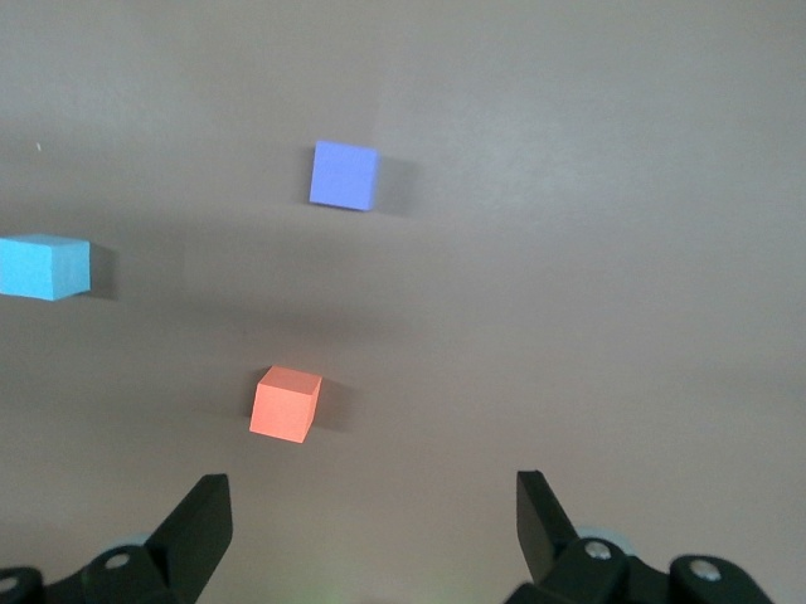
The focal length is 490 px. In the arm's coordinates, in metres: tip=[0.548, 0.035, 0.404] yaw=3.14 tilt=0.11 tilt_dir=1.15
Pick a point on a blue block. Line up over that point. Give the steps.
Blue block: at (345, 169)
Going straight down, the gripper lands at: (409, 278)
Error right in the image ≈ -0.060 m
Error up in the image ≈ 0.121 m
Image right, in the arm's axes = (cos(yaw), sin(yaw)) = (cos(3.14), sin(3.14)) = (-1.000, 0.002)
Image up, in the arm's axes = (-sin(yaw), cos(yaw)) = (-0.002, -1.000)
Move = error right * image right + error up * image up = -0.060 * (-1.000, 0.002) + 0.121 * (-0.002, -1.000) = (0.060, -0.121) m
Goal = tip + move = (0.548, 0.035) + (0.060, -0.121) = (0.608, -0.086) m
Distance to move = sqrt(0.060^2 + (-0.121)^2) = 0.135 m
Lined up already (within 0.02 m)? 0.135 >= 0.02, so no
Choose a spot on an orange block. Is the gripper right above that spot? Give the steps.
Orange block: at (286, 395)
Going straight down, the gripper lands at: (409, 278)
Error right in the image ≈ -0.136 m
Error up in the image ≈ -0.120 m
Image right, in the arm's axes = (cos(yaw), sin(yaw)) = (cos(3.14), sin(3.14)) = (-1.000, 0.002)
Image up, in the arm's axes = (-sin(yaw), cos(yaw)) = (-0.002, -1.000)
Move = error right * image right + error up * image up = -0.136 * (-1.000, 0.002) + (-0.120) * (-0.002, -1.000) = (0.136, 0.120) m
Goal = tip + move = (0.548, 0.035) + (0.136, 0.120) = (0.684, 0.155) m
Distance to move = sqrt(0.136^2 + 0.120^2) = 0.181 m
Lined up (within 0.02 m)? 0.181 >= 0.02, so no
